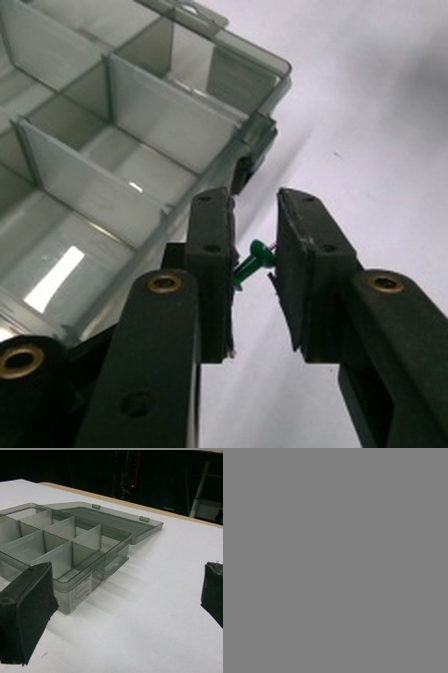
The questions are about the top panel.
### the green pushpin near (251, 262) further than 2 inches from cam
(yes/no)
yes

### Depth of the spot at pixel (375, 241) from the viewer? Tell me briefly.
That's 7.6 inches.

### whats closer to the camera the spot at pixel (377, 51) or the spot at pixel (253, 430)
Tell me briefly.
The spot at pixel (253, 430) sits closer.

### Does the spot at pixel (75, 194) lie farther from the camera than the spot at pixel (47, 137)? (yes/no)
yes

